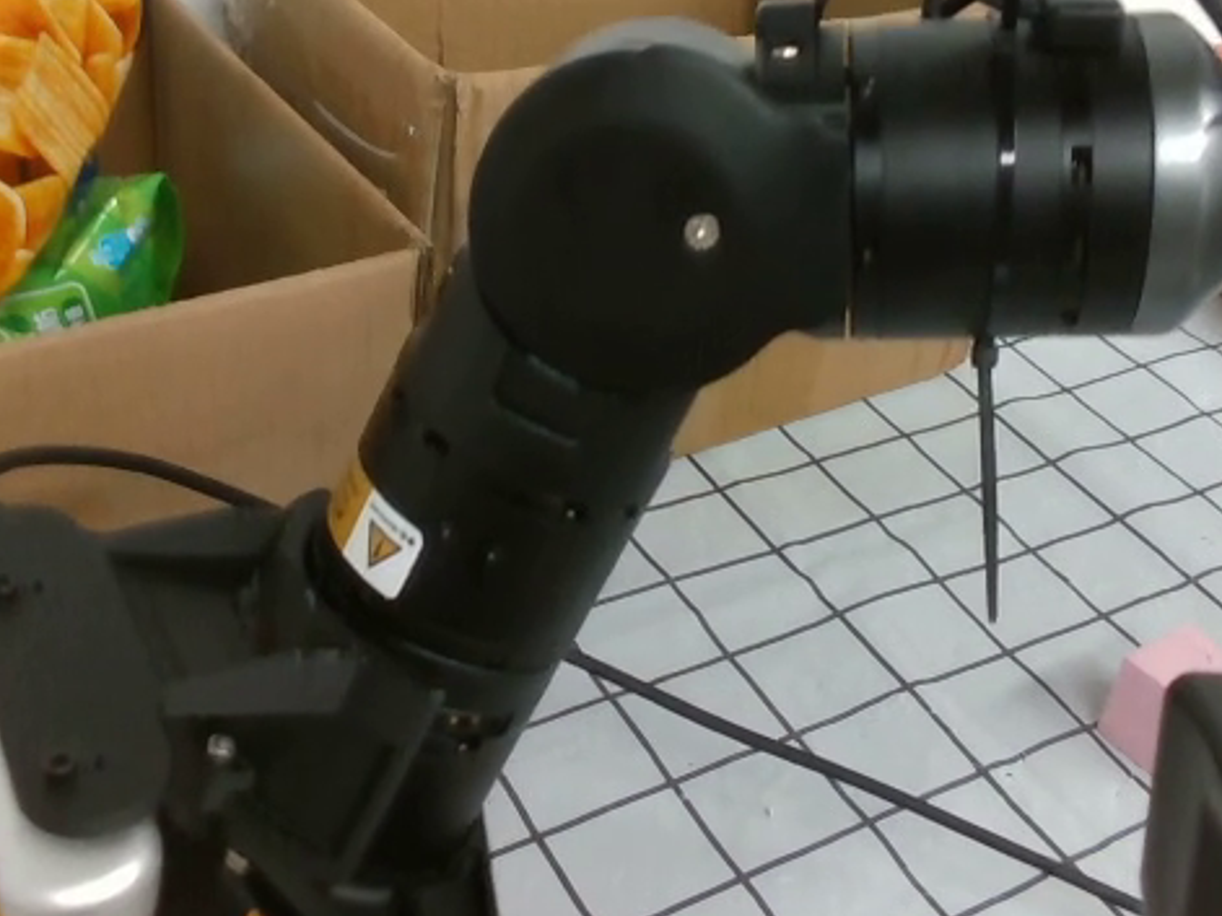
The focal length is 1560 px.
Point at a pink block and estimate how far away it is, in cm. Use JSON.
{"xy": [1132, 712], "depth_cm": 52.2}
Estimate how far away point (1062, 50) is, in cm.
26.1
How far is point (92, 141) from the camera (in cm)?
49.2
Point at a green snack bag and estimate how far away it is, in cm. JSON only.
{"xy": [112, 258], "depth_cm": 49.9}
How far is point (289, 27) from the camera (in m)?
0.54
